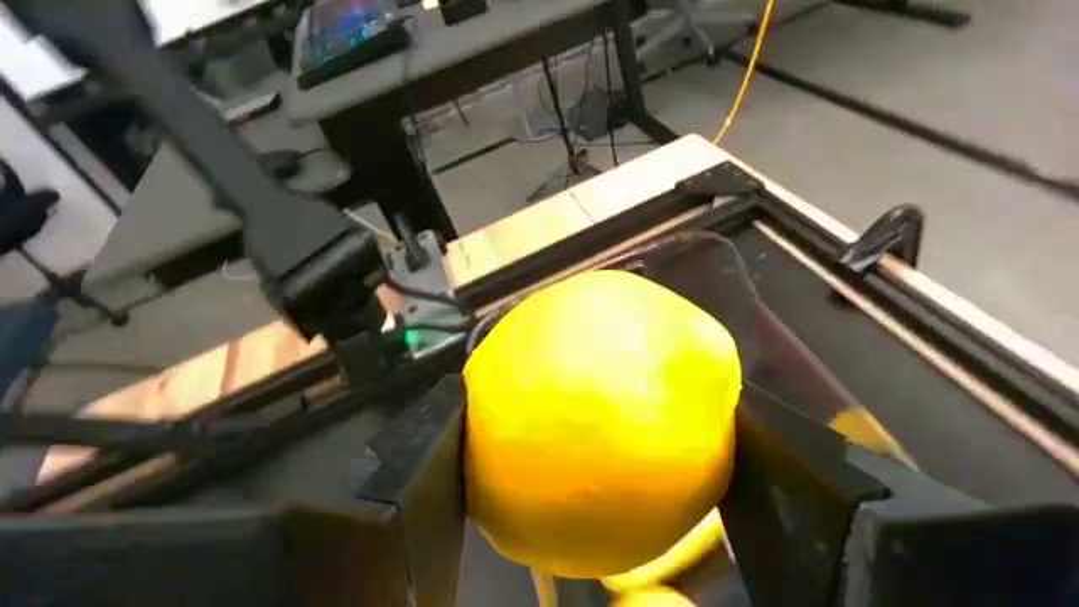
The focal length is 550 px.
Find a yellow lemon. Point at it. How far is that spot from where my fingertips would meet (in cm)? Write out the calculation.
Where the fingertips would meet: pixel (601, 397), depth ≈ 10.9 cm
Yellow lemon: pixel (599, 413), depth ≈ 8.0 cm
Ahead = object depth - fingertip depth = 8.0 - 10.9 = -2.9 cm
Right of the fingertips ≈ -0.3 cm
Down from the fingertips ≈ -0.2 cm
Distance = √(ahead² + right² + down²) = √((-2.9)² + (-0.3)² + (-0.2)²) = 2.9 cm
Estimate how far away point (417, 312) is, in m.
0.51
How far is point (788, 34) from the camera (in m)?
2.79
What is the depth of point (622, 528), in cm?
8.1
